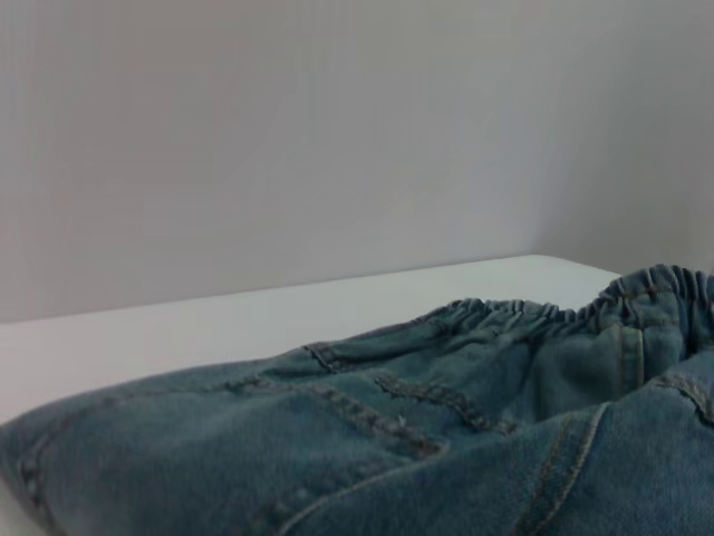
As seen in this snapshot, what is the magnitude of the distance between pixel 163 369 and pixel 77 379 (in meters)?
0.043

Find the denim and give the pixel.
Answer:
(368, 448)

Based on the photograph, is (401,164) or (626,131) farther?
(626,131)

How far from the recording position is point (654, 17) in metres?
0.818

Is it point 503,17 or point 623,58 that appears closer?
point 503,17

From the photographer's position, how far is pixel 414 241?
25.16 inches

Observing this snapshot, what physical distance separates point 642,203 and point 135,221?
0.744 m

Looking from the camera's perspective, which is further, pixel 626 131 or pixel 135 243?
pixel 626 131

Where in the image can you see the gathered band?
(658, 290)

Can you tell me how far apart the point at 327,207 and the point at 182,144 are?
0.465 ft

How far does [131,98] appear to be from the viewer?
1.363 feet

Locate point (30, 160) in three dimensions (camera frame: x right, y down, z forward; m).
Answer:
(-0.179, -0.062, 0.385)

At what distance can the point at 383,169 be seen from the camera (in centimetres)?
58.4

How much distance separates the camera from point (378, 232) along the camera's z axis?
60.2 cm

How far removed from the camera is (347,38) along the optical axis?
51.8 centimetres

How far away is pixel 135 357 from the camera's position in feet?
1.236

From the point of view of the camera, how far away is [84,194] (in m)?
0.412

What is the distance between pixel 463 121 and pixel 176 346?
1.203 ft

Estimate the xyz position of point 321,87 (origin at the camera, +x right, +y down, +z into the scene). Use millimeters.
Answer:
(-21, -138, 514)
